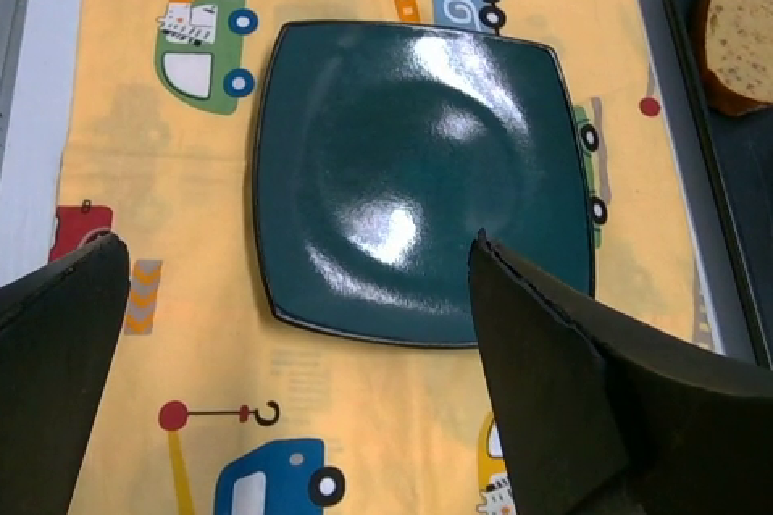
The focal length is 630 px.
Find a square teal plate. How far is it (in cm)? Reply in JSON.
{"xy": [409, 139], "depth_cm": 35.0}
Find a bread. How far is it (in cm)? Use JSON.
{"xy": [760, 26], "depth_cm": 40.8}
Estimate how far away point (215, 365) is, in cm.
31.2
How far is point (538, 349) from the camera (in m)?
0.10
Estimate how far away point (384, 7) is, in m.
0.40
